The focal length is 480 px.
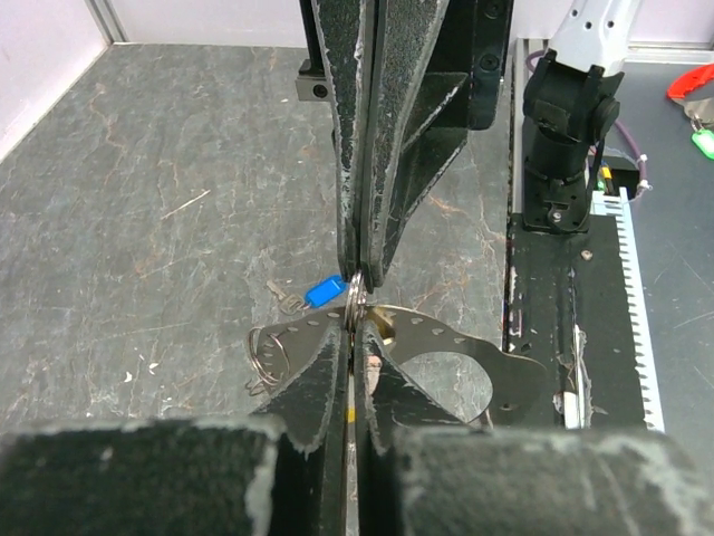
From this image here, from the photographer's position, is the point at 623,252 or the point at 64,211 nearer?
the point at 623,252

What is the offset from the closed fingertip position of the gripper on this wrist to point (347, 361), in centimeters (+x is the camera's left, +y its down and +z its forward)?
(0.1, 0.3, -3.6)

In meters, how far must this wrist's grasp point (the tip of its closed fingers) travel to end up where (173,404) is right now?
0.358

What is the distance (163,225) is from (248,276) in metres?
0.142

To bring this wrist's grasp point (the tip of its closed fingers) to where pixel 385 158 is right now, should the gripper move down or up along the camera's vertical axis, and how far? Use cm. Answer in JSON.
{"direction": "up", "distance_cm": 4.8}

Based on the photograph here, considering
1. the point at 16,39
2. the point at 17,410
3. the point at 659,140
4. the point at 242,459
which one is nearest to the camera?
the point at 242,459

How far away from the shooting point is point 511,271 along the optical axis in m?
0.506

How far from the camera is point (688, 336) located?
444 millimetres

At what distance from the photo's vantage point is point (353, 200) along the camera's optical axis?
13.0cm

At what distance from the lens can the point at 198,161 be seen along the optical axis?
2.137ft

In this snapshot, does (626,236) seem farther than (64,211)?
No

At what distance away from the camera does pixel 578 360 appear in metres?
0.438

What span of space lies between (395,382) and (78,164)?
71.4cm

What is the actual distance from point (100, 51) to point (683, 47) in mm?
958

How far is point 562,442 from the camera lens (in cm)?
3.3

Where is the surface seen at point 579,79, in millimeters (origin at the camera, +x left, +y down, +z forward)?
(-211, -178, 454)

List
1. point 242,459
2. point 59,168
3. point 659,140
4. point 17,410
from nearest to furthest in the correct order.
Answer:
point 242,459 < point 17,410 < point 659,140 < point 59,168

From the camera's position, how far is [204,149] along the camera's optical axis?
66.6 cm

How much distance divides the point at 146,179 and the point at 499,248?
1.505ft

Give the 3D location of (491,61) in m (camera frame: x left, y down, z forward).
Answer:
(-0.046, -0.070, 0.163)

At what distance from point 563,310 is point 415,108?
0.383 m

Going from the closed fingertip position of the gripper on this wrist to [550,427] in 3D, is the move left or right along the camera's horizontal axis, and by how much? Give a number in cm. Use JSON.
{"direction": "right", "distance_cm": 16.7}

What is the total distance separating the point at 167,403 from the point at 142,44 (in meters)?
0.705

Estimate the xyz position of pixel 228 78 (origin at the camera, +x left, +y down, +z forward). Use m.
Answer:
(0.206, -0.302, 0.769)

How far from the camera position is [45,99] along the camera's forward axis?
2.511 feet

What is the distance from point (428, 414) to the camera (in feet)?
0.260
